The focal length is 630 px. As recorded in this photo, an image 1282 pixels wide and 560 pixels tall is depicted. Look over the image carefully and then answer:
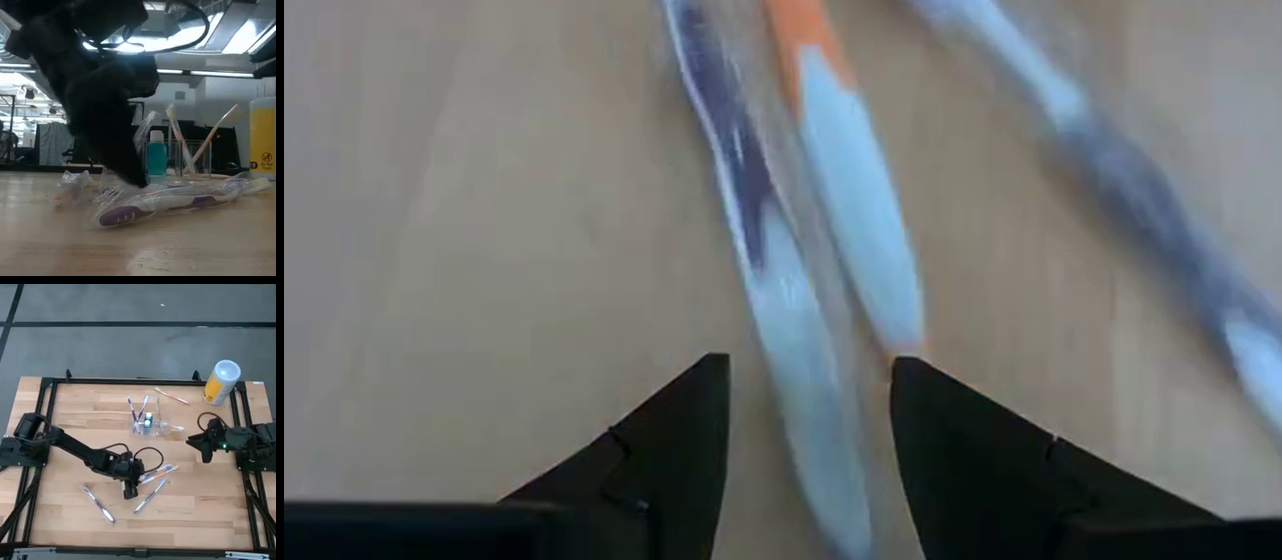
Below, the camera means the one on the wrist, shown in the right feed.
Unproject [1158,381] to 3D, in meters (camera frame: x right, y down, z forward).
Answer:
(0.077, 0.021, 0.133)

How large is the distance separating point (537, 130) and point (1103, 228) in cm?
12.1

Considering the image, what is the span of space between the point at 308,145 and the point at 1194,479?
186mm

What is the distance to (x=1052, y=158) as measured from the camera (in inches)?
5.53

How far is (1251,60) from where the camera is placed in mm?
156

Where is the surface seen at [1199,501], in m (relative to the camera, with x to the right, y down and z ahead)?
(0.082, 0.044, 0.128)

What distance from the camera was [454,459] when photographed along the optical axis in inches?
4.24

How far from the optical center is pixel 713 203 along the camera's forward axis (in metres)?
0.126

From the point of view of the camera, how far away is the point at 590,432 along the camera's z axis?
0.112m

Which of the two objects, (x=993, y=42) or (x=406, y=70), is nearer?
(x=406, y=70)

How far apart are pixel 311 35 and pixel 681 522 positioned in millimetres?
124

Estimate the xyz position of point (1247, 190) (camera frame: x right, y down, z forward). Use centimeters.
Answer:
(10.5, -2.1, 14.7)

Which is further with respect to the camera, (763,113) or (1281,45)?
(1281,45)

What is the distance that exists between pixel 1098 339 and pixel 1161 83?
0.065 metres

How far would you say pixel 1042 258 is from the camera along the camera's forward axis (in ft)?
0.442

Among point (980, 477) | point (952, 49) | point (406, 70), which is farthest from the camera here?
point (952, 49)

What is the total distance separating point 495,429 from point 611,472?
0.188 ft

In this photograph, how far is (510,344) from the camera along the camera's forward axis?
113 millimetres

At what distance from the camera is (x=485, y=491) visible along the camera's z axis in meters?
0.107

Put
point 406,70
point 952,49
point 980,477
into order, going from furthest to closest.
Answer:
point 952,49, point 406,70, point 980,477

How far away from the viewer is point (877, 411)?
12.2 cm

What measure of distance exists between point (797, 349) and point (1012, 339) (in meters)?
0.044

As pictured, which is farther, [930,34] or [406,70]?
[930,34]
